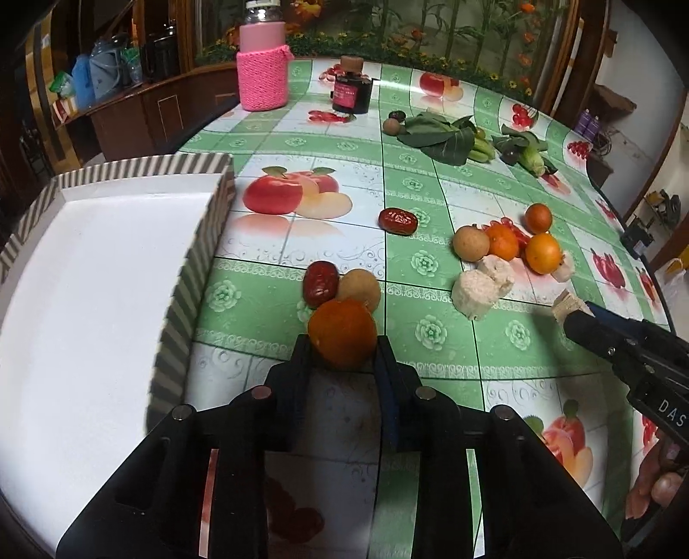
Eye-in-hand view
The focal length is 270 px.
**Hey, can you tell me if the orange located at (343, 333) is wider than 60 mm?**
no

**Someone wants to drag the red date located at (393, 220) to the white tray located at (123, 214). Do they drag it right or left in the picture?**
left

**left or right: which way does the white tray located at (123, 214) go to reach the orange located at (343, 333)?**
right

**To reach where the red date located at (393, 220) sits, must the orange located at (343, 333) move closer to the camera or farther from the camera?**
farther

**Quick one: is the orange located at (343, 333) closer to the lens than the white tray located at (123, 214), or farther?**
closer

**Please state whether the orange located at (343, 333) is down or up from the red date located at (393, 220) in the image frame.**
down

